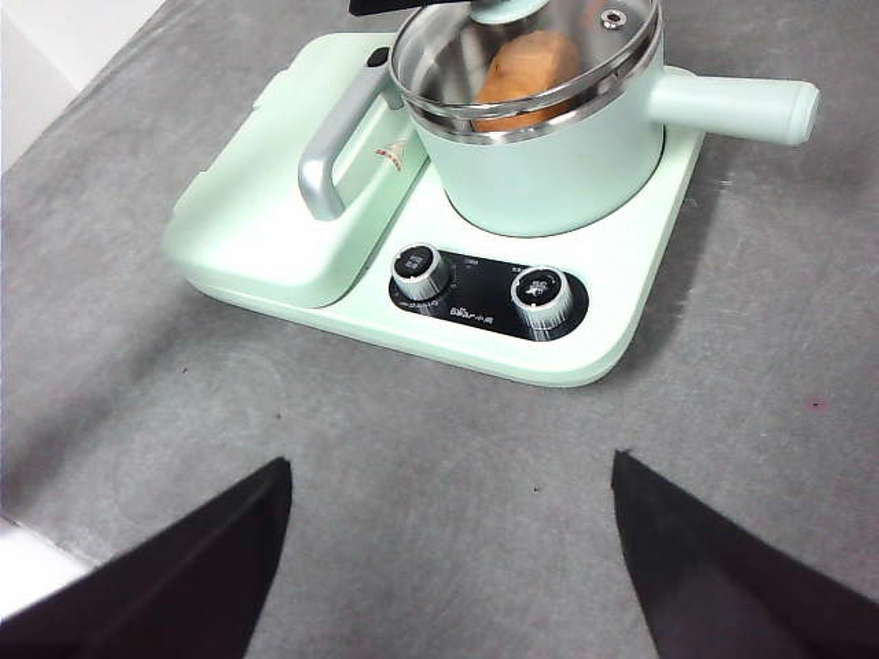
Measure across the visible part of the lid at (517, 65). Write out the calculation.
Physical size: about 13.9 cm
Opposite edges: (392, 65), (629, 65)
Size in the image = 629 - 392 = 237 px
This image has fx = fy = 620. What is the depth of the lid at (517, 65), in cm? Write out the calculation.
Distance from the camera = focal length * physical size / size in the image = 620 * 13.9 / 237 = 36.4 cm
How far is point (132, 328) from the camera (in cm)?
56.0
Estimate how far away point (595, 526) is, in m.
0.346
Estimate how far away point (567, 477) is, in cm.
36.6
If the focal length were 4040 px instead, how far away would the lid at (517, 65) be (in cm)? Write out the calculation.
Distance from the camera = focal length * physical size / size in the image = 4040 * 13.9 / 237 = 236.9 cm
